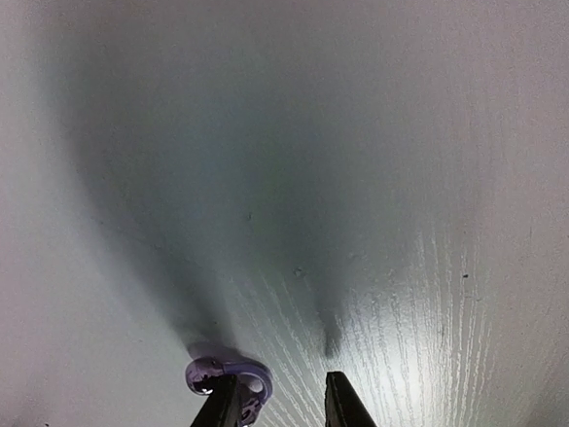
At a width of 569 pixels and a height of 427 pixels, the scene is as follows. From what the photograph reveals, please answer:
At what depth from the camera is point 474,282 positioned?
7.8 cm

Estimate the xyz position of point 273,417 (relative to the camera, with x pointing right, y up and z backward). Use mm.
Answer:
(-5, -88, -125)

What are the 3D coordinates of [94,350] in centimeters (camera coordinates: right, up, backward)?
(-7.9, -5.7, -11.5)

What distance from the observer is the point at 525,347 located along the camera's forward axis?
0.301 feet

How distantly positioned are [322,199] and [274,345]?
0.173 feet

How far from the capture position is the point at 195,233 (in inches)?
3.05

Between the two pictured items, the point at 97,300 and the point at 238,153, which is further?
the point at 97,300

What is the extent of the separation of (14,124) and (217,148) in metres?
0.059

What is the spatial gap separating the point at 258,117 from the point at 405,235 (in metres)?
0.041

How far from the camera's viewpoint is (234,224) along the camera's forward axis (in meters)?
0.075

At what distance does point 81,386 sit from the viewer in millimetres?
141

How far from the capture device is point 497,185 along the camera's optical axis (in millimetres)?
64

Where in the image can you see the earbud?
(215,374)

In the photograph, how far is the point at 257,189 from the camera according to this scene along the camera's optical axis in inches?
2.74

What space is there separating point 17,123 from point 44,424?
32.4cm

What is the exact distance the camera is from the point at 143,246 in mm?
81

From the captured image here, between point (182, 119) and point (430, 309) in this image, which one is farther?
point (430, 309)

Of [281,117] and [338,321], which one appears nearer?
[281,117]
